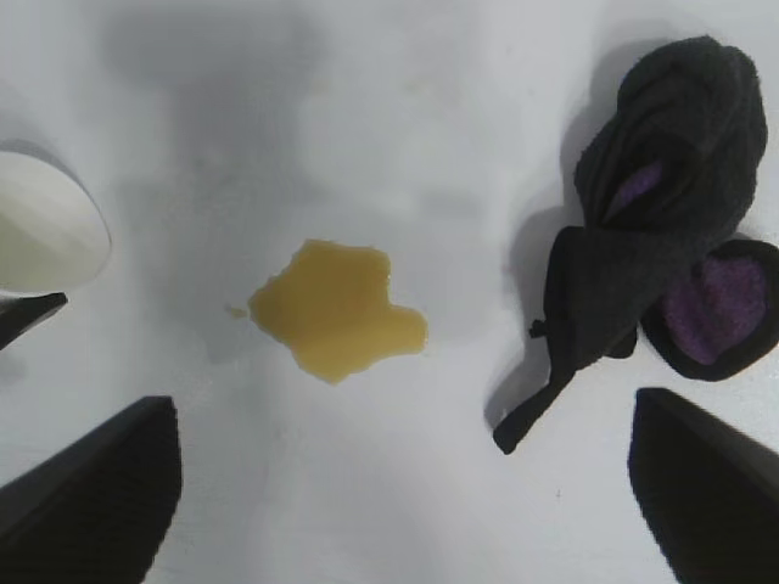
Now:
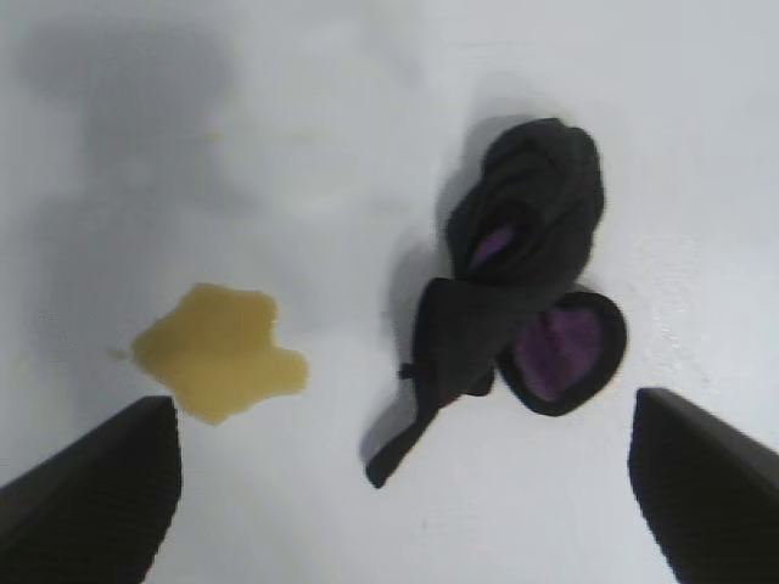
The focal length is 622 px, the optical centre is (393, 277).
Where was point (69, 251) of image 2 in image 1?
[187, 214]
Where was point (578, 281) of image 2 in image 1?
[738, 226]
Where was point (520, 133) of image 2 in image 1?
[665, 55]
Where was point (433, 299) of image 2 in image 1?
[567, 251]
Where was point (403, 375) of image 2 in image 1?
[532, 334]
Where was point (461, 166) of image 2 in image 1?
[593, 101]
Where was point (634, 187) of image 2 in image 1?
out of view
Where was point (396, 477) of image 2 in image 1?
[526, 443]
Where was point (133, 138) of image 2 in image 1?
[242, 95]
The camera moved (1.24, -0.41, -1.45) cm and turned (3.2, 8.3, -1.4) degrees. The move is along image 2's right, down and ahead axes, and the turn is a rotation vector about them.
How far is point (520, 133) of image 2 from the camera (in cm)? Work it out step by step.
In image 1: (665, 55)
Lens distortion: small
With the camera's turn undone = (665, 55) rotated by (-3.2, -8.3, 1.4) degrees = (564, 109)
Shift in x = 564 - 520 = 44 px
Pixels from centre = 564 - 393 = 171 px
Depth = (focal length · move right - pixels from centre · move ahead) / shift = (622 · 1.24 - 171 · (-1.45)) / 44 = (771.28 - (-247.95)) / 44 = 1019.23 / 44 = 23.2 cm
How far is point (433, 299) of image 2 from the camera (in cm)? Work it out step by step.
In image 1: (567, 251)
Lens distortion: small
With the camera's turn undone = (567, 251) rotated by (-3.2, -8.3, 1.4) degrees = (473, 289)
Shift in x = 473 - 433 = 40 px
Pixels from centre = 473 - 393 = 80 px
Depth = (focal length · move right - pixels from centre · move ahead) / shift = (622 · 1.24 - 80 · (-1.45)) / 40 = (771.28 - (-116)) / 40 = 887.28 / 40 = 22.2 cm
